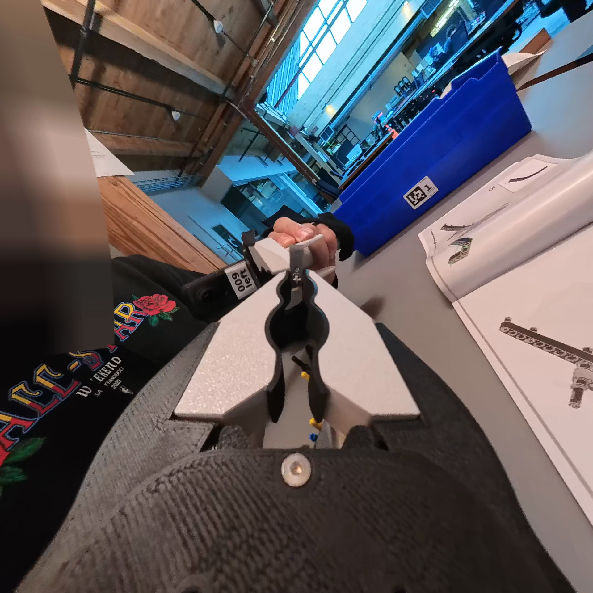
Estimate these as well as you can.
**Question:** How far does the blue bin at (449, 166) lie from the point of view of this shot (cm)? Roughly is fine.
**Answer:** The depth is 35 centimetres.

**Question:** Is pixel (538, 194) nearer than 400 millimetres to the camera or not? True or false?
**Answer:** True

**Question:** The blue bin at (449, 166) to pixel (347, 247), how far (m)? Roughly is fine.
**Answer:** Just about 0.21 metres.

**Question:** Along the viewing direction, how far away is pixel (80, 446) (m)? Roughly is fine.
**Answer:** It's about 0.24 metres away.

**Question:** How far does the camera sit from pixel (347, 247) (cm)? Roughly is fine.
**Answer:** Depth: 28 centimetres.

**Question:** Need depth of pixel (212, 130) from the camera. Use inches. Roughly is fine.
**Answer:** The depth is 187 inches.

